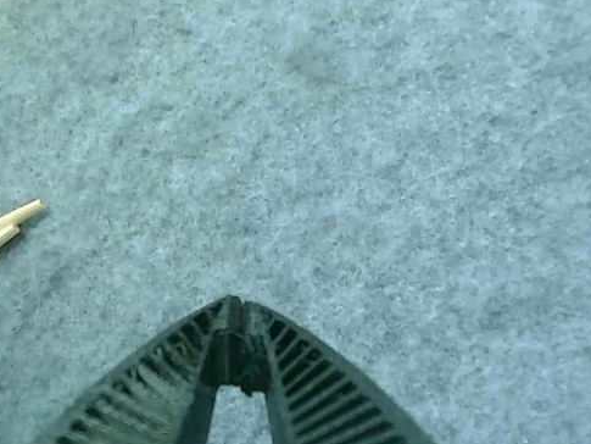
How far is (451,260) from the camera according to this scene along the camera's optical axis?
0.161 metres

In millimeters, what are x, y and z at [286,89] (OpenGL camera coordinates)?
(-3, 47, -193)

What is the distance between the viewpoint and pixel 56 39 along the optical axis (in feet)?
0.740

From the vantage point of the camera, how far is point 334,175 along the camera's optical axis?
178 millimetres

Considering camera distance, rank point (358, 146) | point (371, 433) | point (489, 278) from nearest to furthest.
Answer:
point (371, 433) < point (489, 278) < point (358, 146)

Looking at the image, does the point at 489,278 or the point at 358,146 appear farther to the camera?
the point at 358,146

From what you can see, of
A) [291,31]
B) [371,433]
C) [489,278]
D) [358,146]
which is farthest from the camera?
[291,31]

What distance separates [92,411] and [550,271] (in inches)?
4.84

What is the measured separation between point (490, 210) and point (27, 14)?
20.7cm

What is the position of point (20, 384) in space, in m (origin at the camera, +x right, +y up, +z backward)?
(-0.089, -0.052, -0.176)

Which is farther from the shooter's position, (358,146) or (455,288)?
(358,146)

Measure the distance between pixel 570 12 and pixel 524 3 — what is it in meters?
0.015

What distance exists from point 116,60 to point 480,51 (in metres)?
0.136

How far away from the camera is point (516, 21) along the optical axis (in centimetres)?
18.3

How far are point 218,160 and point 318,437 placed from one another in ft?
0.387

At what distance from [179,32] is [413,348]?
14.6cm

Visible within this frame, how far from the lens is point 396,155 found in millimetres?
176

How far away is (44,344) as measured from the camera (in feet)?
0.589

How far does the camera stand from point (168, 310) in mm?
174

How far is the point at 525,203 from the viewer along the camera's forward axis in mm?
162

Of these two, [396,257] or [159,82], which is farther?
[159,82]

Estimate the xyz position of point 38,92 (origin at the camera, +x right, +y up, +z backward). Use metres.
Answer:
(-0.104, 0.052, -0.218)

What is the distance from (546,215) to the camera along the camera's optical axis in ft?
0.525
